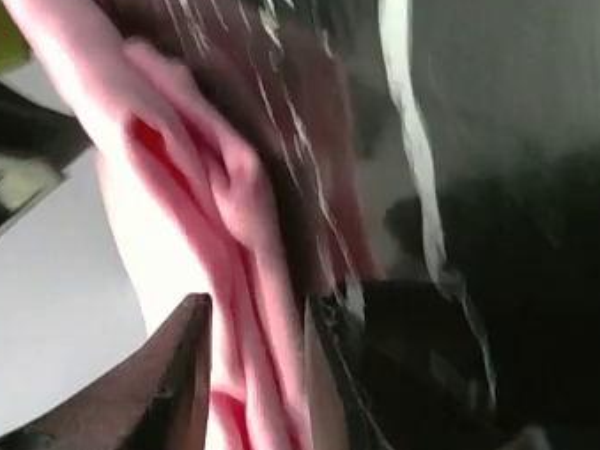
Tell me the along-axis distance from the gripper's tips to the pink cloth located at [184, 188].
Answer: 31 mm
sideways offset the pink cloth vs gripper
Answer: 17 mm left
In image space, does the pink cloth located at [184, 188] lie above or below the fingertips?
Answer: above
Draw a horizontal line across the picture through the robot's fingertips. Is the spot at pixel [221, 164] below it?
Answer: no
